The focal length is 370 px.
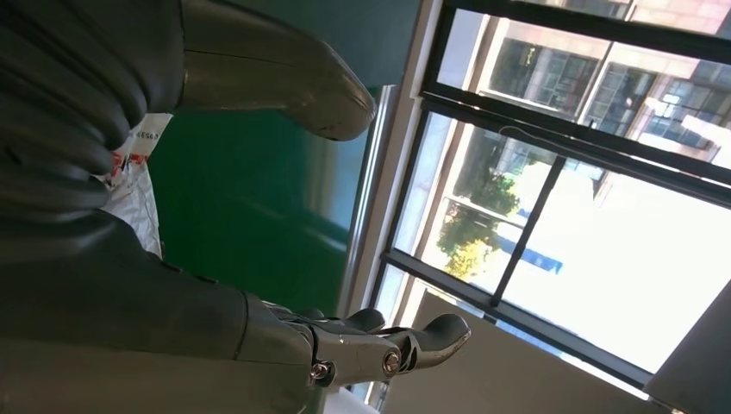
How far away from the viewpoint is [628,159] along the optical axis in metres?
1.886

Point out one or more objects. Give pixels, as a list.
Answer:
- windows [552,172]

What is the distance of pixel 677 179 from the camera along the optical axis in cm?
180.2

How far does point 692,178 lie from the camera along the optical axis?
1783 millimetres
